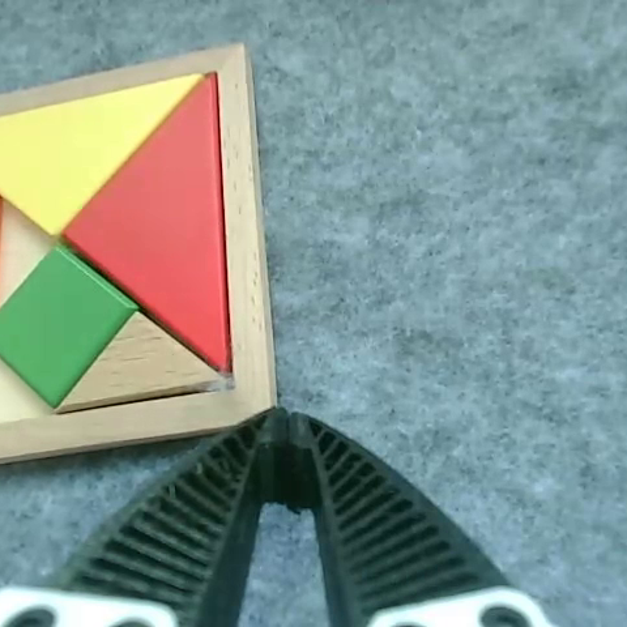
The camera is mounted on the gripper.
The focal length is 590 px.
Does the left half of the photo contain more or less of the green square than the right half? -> More.
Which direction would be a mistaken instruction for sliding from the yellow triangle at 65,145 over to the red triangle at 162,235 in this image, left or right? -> Left.
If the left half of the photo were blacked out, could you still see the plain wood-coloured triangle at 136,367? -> No.
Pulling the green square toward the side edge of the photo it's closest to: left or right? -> Left.
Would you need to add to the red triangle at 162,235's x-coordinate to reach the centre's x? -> Yes.
